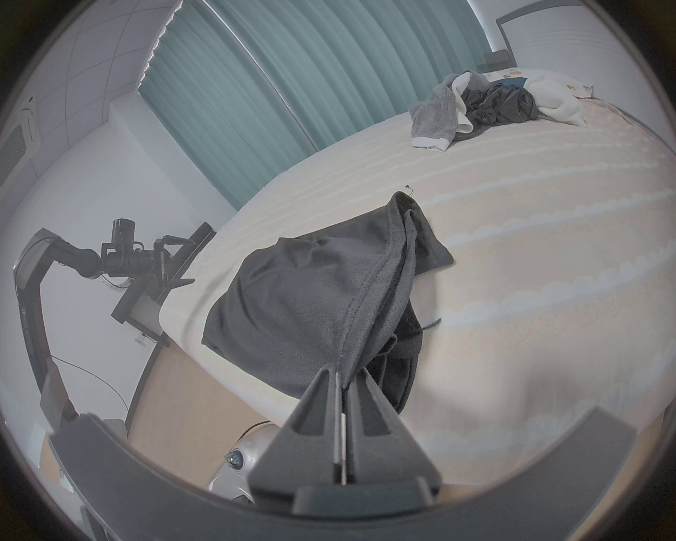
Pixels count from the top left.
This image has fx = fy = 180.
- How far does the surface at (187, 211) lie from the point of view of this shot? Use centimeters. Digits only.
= 190.8
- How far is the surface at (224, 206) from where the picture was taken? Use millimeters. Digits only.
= 2292
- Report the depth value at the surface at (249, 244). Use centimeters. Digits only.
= 46.3
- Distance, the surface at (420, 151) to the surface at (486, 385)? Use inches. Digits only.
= 15.9
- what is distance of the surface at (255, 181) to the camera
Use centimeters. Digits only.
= 200.1
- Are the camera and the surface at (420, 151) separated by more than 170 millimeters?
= yes
